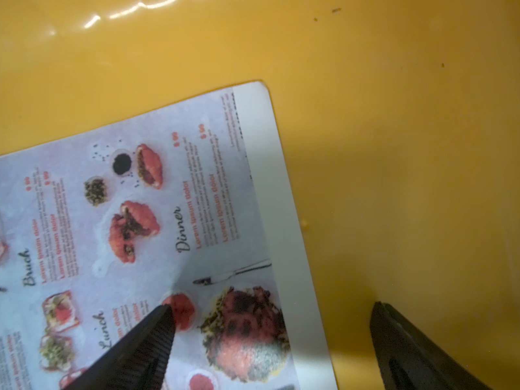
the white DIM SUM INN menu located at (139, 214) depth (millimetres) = 101
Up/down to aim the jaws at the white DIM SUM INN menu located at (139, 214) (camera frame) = up
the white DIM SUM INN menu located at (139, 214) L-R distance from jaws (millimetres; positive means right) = -60
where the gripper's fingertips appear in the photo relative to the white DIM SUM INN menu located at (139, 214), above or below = below
